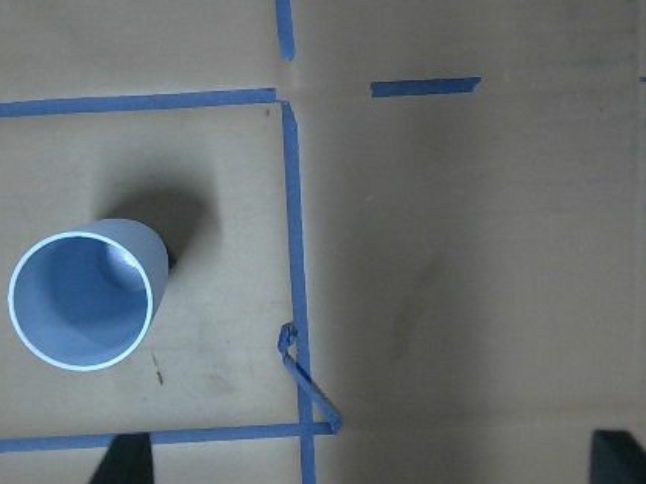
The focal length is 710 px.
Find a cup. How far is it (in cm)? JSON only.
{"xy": [85, 292], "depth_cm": 47.3}
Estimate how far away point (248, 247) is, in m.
0.496
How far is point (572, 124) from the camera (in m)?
0.485
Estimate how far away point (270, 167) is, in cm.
48.8
